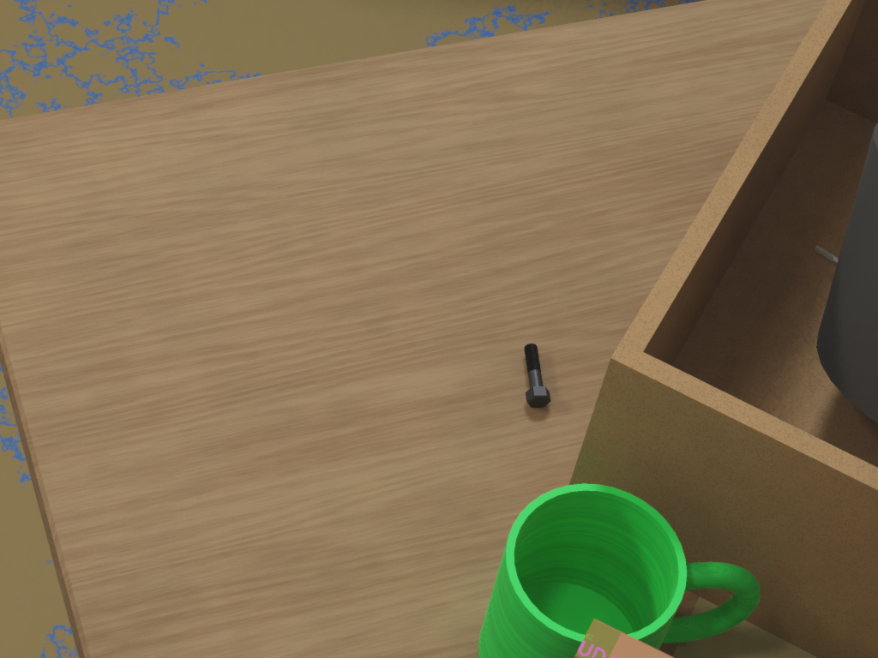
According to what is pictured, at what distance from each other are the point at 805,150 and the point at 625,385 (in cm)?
27.4

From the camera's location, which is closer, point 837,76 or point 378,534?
point 378,534

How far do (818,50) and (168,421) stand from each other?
31.7cm

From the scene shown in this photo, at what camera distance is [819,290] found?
913 millimetres

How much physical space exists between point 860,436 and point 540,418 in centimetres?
14.1

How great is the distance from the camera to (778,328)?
35.31 inches

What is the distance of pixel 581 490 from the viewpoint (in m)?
0.746

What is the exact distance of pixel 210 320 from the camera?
2.842 ft

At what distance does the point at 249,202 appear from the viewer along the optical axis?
90.8cm

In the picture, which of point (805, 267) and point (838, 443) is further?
point (805, 267)

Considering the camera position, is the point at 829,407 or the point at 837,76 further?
the point at 837,76

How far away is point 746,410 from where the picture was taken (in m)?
0.723

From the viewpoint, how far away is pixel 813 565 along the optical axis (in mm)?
760

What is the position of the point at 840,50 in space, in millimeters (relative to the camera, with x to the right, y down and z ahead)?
(190, -131, 933)

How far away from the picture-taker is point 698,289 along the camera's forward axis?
2.701 ft

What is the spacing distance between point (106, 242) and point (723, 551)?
30.8 cm

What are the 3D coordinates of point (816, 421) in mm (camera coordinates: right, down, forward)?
(166, 41, 869)

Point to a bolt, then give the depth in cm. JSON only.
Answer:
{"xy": [537, 388], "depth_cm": 85.4}
